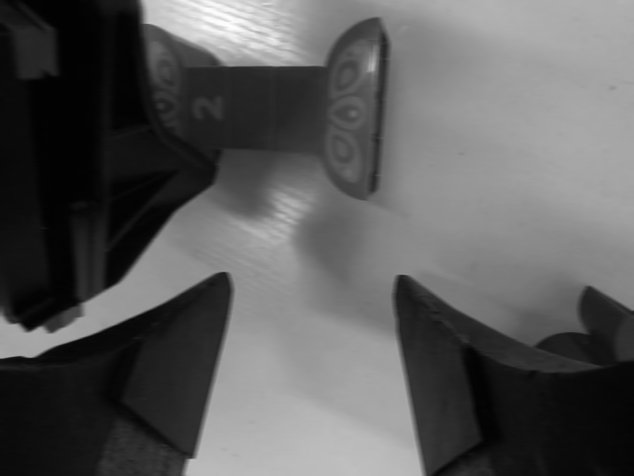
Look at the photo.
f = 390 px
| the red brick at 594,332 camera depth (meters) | 0.161 |
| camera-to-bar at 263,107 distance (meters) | 0.149 |
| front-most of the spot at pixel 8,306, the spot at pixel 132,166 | spot at pixel 8,306 |
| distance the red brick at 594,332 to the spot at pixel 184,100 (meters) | 0.194 |
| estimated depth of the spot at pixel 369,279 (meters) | 0.191 |
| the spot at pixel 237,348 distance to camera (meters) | 0.214 |
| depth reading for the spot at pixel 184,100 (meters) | 0.155 |
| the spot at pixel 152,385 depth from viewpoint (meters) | 0.084 |
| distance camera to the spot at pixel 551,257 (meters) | 0.172 |
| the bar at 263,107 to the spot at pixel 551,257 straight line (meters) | 0.140 |
